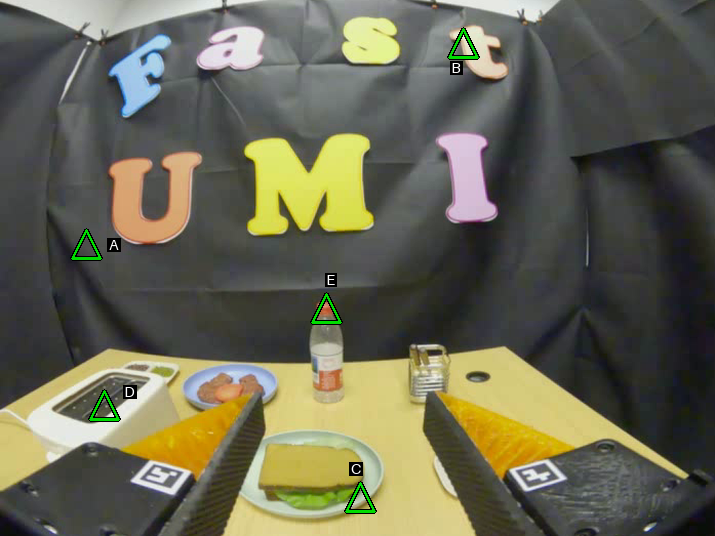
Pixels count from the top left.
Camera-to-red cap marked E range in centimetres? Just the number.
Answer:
59.3
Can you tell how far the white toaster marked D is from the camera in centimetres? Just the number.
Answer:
26.8
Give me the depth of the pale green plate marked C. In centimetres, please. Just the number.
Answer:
31.2
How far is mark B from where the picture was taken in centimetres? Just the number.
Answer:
84.3
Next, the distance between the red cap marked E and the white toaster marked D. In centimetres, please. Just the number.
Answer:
42.0
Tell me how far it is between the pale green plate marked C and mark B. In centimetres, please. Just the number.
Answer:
138.3
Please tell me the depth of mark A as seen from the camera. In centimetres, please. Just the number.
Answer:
78.9
